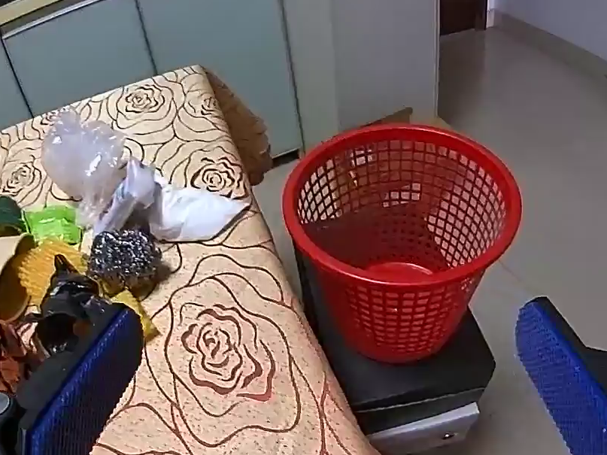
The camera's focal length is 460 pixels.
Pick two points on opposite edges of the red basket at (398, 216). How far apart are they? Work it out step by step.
Real span: about 21.2 cm
Edges: (332, 314), (450, 131)
Span in the image = sqrt((450 - 332)^2 + (314 - 131)^2) = 218 px
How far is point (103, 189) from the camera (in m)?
0.395
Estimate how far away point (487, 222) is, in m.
0.432
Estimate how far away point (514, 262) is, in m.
1.142
